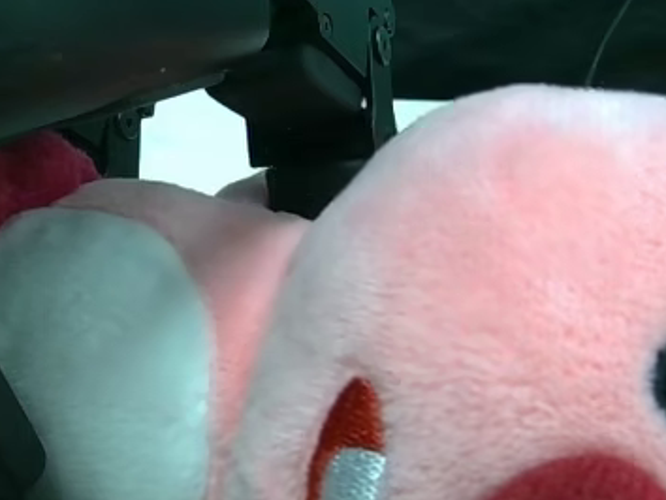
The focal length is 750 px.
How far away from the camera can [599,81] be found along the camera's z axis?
2.461 ft

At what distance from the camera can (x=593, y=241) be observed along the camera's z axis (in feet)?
0.214

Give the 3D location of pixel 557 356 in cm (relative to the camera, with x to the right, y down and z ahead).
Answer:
(1.9, 0.9, 6.5)

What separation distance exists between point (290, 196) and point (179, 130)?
0.263 meters

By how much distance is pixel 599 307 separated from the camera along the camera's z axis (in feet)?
0.213

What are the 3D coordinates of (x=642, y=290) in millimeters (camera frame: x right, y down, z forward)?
(26, 3, 65)

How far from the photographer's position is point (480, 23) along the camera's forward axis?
0.719 metres

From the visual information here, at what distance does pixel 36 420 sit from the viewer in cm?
8.5

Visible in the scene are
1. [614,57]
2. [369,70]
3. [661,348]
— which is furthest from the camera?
[614,57]

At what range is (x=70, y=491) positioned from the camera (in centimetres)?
8.6

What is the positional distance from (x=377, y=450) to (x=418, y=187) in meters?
0.025

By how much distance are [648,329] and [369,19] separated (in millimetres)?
92

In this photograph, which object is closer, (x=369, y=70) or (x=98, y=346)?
(x=98, y=346)

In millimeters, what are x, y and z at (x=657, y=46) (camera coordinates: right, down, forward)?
(308, -194, 727)

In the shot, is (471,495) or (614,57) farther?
(614,57)

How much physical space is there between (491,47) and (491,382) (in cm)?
71.1

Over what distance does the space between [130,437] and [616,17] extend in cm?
73.1

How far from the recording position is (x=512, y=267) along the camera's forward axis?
66mm

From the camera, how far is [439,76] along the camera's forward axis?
0.751 m

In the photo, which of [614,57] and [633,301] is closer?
[633,301]

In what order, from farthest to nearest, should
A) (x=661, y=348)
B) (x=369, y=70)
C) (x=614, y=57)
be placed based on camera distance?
1. (x=614, y=57)
2. (x=369, y=70)
3. (x=661, y=348)

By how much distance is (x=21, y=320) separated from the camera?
88mm

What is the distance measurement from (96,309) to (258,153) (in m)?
0.059
